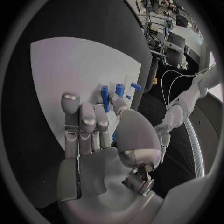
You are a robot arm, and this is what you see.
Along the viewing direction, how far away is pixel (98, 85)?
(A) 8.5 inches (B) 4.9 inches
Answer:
B
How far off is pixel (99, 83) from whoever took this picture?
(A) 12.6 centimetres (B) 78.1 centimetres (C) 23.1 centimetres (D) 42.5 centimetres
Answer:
A
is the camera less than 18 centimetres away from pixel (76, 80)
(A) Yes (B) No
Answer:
A
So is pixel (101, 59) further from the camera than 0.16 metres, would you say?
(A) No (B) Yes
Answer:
A
